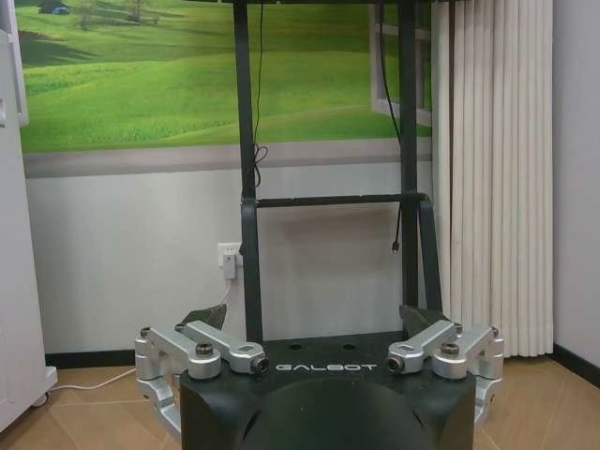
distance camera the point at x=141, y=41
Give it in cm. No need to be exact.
Relative to the camera, the point at x=141, y=41 sits at a depth of 122cm.
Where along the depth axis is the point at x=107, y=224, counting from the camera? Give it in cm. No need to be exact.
In camera coordinates, the point at x=107, y=224 has a depth of 128cm.
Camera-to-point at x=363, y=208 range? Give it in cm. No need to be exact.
Seen from the camera, the point at x=363, y=208 lies at a depth of 131cm.
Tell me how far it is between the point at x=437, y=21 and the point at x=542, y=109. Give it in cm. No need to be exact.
The distance from the point at x=437, y=21 to the point at x=542, y=109 is 44cm.
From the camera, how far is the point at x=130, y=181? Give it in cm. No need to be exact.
The point at x=130, y=181 has a depth from the camera of 127cm.
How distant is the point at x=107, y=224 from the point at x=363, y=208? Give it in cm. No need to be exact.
The actual distance between the point at x=363, y=208 and the point at x=107, y=224 is close to 91cm.
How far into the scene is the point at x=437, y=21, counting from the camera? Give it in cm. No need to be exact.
The point at x=437, y=21 lies at roughly 116cm from the camera.
